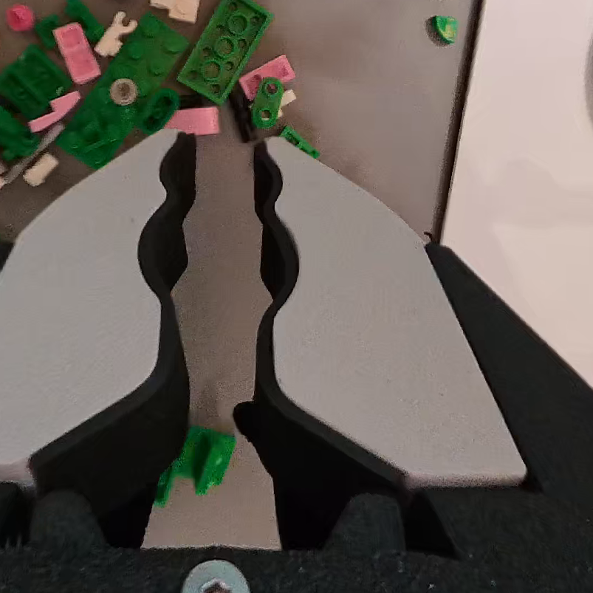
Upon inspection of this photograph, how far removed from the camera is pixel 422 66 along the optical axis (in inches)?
7.48

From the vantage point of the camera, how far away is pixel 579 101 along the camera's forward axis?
203 mm

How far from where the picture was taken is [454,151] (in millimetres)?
201

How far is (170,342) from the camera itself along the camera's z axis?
0.256 ft

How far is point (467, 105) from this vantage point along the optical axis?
19.4 cm

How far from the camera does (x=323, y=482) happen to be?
2.98 inches

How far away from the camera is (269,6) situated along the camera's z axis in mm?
172

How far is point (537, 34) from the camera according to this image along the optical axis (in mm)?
193
